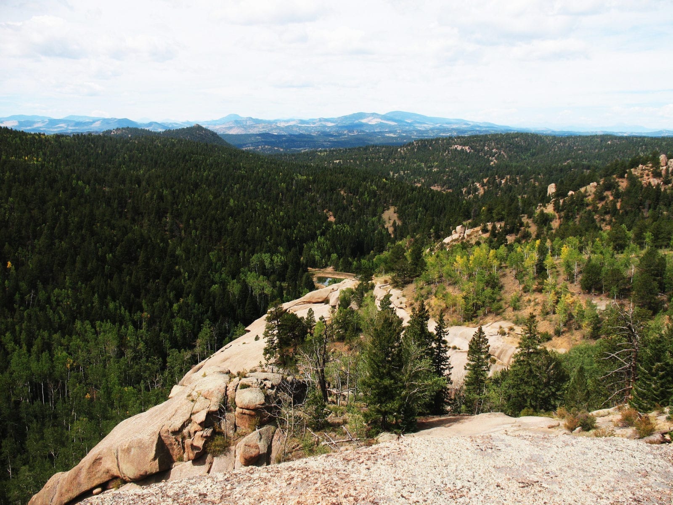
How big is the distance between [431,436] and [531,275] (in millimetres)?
54018

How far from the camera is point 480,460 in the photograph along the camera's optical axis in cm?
2256

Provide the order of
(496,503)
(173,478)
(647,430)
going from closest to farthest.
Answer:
(496,503)
(647,430)
(173,478)

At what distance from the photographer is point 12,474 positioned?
62.2 meters

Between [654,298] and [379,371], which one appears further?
[654,298]

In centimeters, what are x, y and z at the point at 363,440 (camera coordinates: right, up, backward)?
(205, -1421, -2880)

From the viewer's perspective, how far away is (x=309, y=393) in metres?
34.9

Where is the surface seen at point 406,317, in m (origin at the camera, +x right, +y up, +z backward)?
(12.95, -12.09, -70.94)

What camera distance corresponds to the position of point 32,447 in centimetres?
6247

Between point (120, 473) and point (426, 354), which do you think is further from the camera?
point (426, 354)

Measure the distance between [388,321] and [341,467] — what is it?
48.1ft

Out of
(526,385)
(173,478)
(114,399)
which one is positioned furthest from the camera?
(114,399)

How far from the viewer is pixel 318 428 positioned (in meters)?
31.1

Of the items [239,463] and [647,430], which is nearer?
[647,430]

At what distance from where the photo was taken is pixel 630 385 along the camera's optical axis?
33.5 metres

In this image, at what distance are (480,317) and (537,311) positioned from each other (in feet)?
30.2

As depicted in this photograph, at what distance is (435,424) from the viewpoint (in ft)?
111

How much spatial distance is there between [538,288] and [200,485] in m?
62.9

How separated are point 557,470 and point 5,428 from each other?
9098cm

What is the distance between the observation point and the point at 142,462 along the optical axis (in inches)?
1136

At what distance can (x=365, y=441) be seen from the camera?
28719 mm

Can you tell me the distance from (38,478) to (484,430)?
2479 inches

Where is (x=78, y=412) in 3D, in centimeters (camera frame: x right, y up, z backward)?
(-4935, -3053, -7294)
